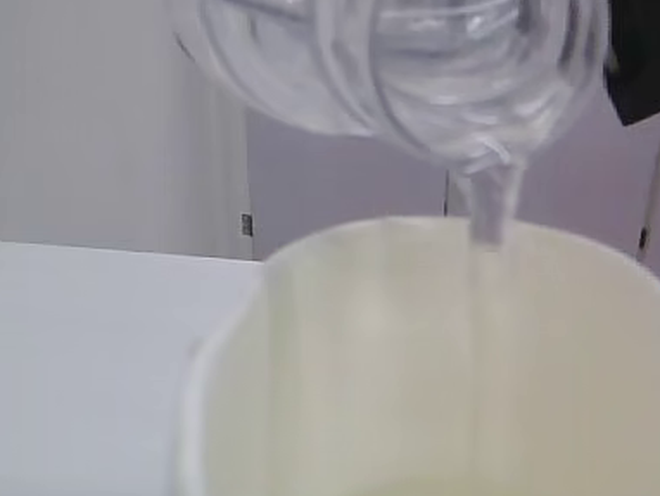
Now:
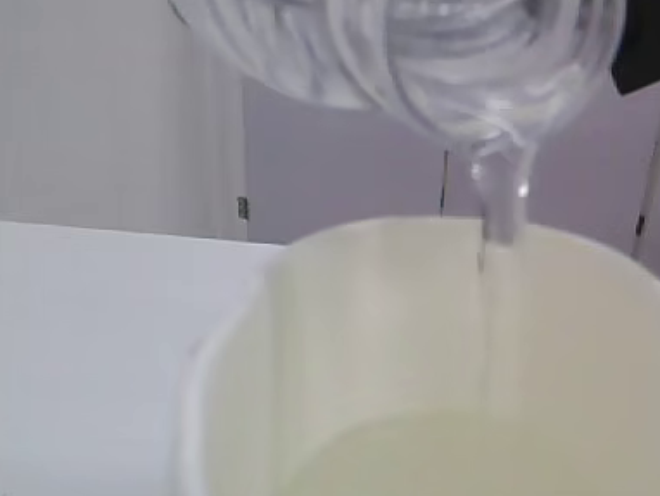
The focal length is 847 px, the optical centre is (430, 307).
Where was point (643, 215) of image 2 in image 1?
[646, 227]
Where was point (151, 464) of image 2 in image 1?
[152, 481]
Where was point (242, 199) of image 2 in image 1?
[246, 216]
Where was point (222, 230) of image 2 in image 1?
[226, 251]
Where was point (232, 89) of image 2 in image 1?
[235, 108]
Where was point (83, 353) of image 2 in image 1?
[87, 372]
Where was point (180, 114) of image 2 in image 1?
[184, 134]
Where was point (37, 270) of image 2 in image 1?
[41, 290]
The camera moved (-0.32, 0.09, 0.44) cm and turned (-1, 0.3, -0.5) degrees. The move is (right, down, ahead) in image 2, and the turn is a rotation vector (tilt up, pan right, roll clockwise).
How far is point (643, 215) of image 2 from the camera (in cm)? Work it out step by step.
Match in image 1: (646, 227)
Lens distortion: small
Corrected for the turn = (646, 227) rotated by (1, -0.3, 0.5) degrees = (642, 214)
Shift in x = 642 − 643 = -1 px, too small to triangulate
Estimated depth ≈ 172.2 cm
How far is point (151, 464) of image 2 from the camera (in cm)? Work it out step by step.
Match in image 1: (152, 481)
Lens distortion: small
Corrected for the turn = (152, 481) rotated by (1, -0.3, 0.5) degrees = (147, 463)
Shift in x = 147 − 151 = -4 px, too small to triangulate
Estimated depth ≈ 35.0 cm
